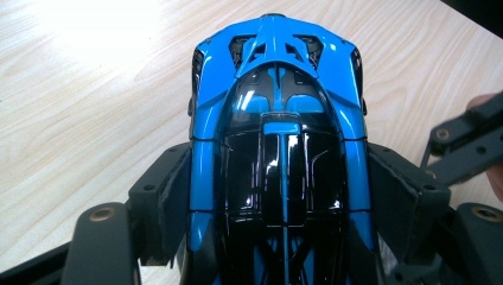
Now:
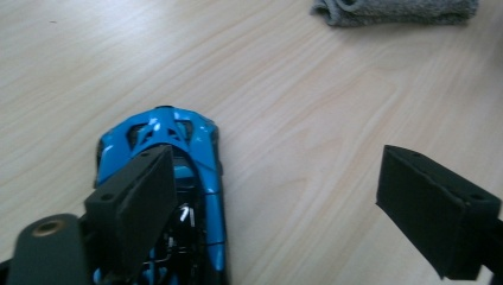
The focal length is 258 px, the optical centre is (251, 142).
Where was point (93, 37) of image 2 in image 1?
[42, 119]
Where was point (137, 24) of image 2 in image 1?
[92, 103]
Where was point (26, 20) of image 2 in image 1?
out of view
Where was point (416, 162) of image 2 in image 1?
on the gripper
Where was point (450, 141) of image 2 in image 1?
hidden
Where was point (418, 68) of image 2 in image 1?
hidden
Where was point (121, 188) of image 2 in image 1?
on the gripper
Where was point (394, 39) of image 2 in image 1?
hidden
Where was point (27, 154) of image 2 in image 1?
out of view
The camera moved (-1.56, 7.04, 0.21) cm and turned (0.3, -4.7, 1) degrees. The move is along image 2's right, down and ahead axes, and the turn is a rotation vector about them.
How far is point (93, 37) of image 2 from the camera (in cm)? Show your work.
Same point in image 1: (42, 119)
Lens distortion: small
Corrected for the turn = (42, 119) rotated by (-0.3, 4.7, -1) degrees = (75, 125)
Shift in y = 125 − 37 = 88 px
Pixels from centre = 125 − 142 = -17 px
Depth = (focal length × move down − pixels from centre × move ahead) ÷ shift = (258 × 7.04 − (-17) × 0.21) ÷ 88 = (1816.32 − (-3.57)) ÷ 88 = 1819.89 ÷ 88 = 20.7 cm
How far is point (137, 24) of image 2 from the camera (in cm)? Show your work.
Same point in image 1: (92, 103)
Lens distortion: small
Corrected for the turn = (92, 103) rotated by (-0.3, 4.7, -1) degrees = (119, 109)
Shift in y = 109 − 24 = 85 px
Pixels from centre = 109 − 142 = -33 px
Depth = (focal length × move down − pixels from centre × move ahead) ÷ shift = (258 × 7.04 − (-33) × 0.21) ÷ 85 = (1816.32 − (-6.93)) ÷ 85 = 1823.25 ÷ 85 = 21.4 cm
